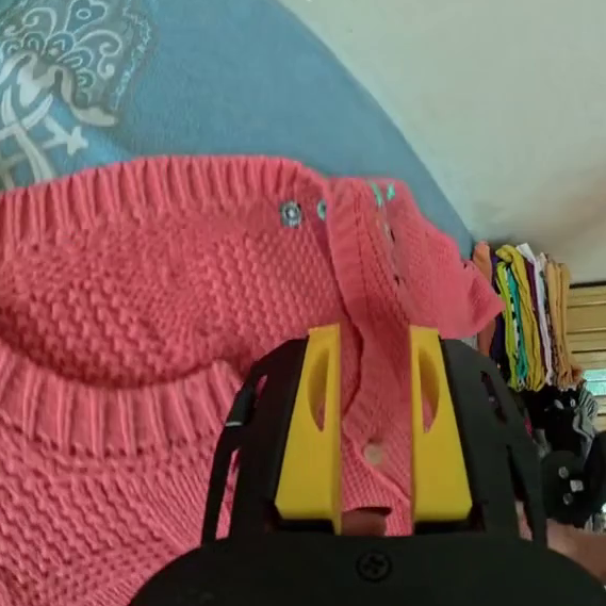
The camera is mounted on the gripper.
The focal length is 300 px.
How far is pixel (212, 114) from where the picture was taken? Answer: 17.1 cm
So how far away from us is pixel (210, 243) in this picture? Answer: 16.0 cm
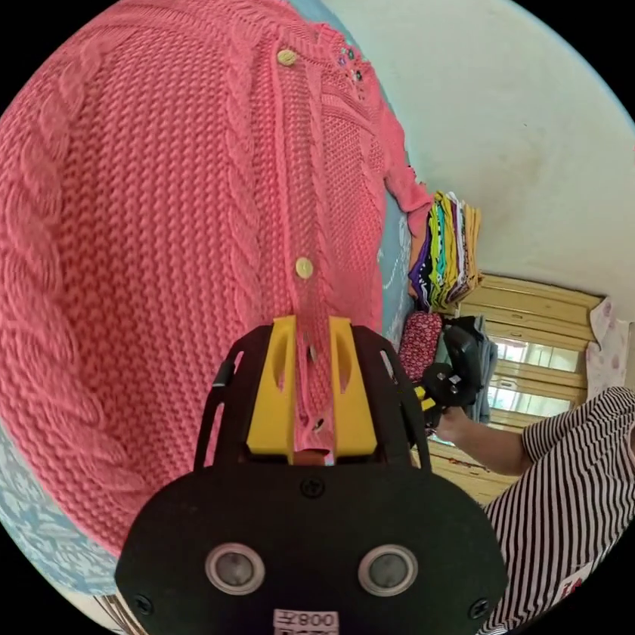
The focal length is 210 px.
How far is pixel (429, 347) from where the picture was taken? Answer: 62.1 cm
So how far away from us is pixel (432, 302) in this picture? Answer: 76.7 cm
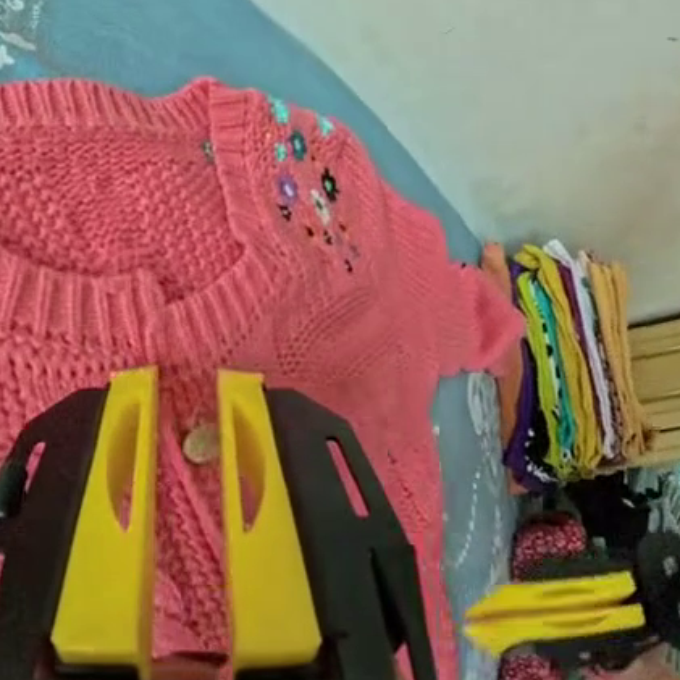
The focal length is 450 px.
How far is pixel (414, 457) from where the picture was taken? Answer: 36.1 cm
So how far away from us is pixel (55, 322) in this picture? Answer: 15.4 cm
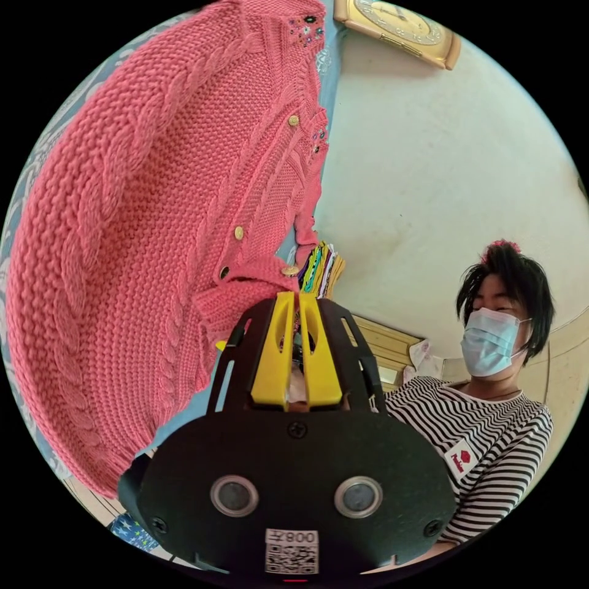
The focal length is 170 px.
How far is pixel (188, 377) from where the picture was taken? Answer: 24.1 cm
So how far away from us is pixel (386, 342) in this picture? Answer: 188.6 cm
